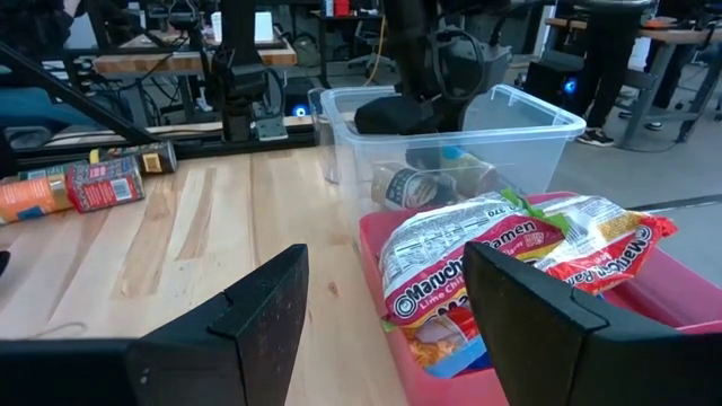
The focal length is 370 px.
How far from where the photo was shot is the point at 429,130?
374 mm

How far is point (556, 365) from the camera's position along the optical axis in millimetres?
73

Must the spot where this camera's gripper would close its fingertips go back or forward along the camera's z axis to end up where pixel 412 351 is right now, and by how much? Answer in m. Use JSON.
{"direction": "forward", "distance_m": 0.140}

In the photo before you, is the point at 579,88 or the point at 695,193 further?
the point at 579,88

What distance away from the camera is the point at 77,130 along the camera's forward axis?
0.726 meters

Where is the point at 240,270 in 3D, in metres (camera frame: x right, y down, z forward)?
(-0.130, 0.075, 0.400)

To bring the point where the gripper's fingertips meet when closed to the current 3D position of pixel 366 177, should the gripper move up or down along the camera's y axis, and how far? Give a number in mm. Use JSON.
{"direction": "up", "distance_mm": 41}

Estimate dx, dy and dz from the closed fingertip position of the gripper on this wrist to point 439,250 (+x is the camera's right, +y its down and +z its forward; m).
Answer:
(0.044, 0.017, 0.151)

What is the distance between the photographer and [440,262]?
0.819 ft

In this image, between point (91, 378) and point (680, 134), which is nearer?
point (91, 378)

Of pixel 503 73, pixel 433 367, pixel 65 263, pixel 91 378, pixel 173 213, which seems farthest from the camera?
pixel 173 213

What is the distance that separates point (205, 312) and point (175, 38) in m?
1.862

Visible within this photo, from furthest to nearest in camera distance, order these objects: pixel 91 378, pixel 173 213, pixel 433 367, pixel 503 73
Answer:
pixel 173 213 → pixel 503 73 → pixel 433 367 → pixel 91 378

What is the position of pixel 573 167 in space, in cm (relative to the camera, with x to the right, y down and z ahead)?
(139.4, -21.7, 241.9)

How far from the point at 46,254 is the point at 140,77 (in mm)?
1330

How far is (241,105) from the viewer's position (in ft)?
2.058

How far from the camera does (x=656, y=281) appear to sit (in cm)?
33.8

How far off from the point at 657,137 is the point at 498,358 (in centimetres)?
369.9

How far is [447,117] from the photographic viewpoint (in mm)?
401

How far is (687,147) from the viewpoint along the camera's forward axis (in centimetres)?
275.2

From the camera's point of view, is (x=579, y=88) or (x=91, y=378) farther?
(x=579, y=88)

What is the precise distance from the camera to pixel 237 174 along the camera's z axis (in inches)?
23.27

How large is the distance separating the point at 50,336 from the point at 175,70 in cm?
142.0

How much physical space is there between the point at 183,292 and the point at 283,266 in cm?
32.9

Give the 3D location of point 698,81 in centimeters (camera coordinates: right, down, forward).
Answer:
(273.5, -96.1, 297.5)

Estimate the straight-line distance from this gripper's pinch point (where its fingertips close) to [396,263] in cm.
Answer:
16.1

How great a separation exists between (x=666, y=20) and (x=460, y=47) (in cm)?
330.1
